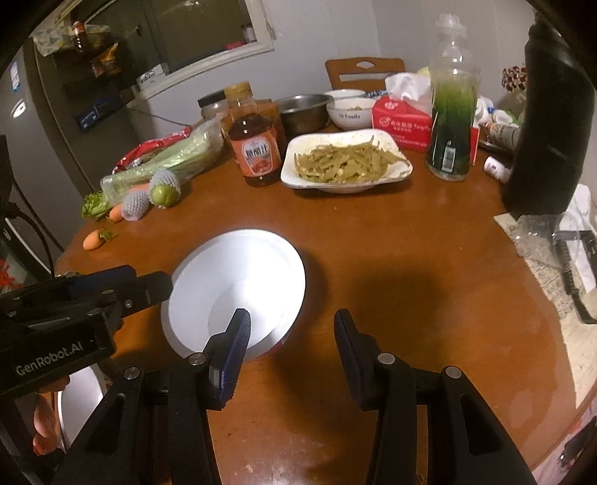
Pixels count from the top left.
how far between the surface at (248, 174) and the surface at (254, 233)
[A] 17 cm
[B] 28 cm

[A]

The surface at (468, 234) vs the surface at (489, 289): how much deeper into the scene is the first?
[A] 9 cm
[B] 3 cm
[C] 6 cm
[D] 4 cm

[D]

For this image, determine the depth of the surface at (254, 233).
[A] 37 cm
[B] 81 cm
[C] 17 cm

[C]

Can you tell if the surface at (316, 159) is closer to the camera than the surface at (244, 279)?
[A] No
[B] Yes

[A]

what depth is the surface at (397, 75) at
[A] 26 cm
[B] 17 cm

[A]

Find the distance between the surface at (248, 174) and the camera.
[A] 60 cm
[B] 118 cm
[C] 31 cm
[D] 230 cm

[C]

dist the surface at (397, 75) to the surface at (468, 234)?
[A] 15 cm
[B] 27 cm

[B]

